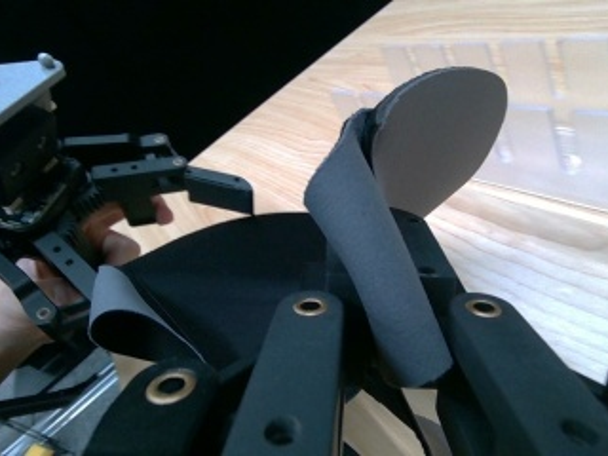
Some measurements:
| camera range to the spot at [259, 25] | 91 cm |
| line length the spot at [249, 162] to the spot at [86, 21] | 55 cm |
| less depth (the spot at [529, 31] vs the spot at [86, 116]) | The spot at [529, 31] |
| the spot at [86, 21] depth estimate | 78 cm |
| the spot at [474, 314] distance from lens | 7 cm |
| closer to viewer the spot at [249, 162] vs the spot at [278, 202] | The spot at [278, 202] |
